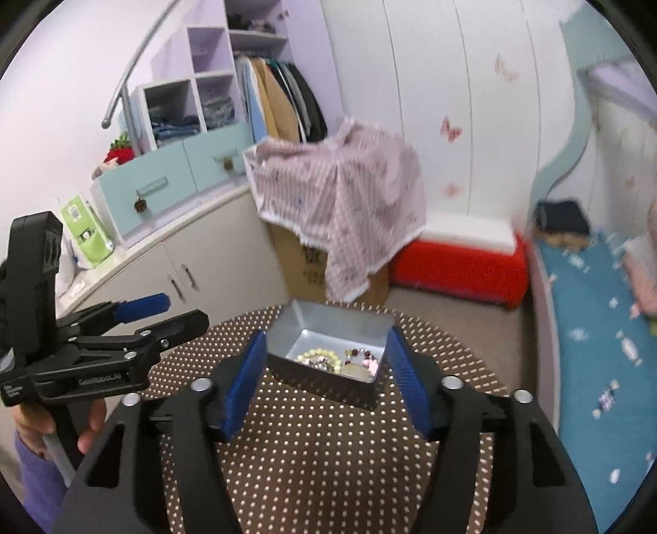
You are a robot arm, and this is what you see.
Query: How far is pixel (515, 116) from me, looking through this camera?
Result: ~0.826 metres
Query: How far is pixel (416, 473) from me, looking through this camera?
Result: ~0.182 metres
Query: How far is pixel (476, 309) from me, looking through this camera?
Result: ~1.213 metres
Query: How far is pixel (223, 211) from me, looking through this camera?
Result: ~0.948 metres
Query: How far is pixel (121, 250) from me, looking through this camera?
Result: ~0.738 metres
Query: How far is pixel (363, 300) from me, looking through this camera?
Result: ~1.189 metres
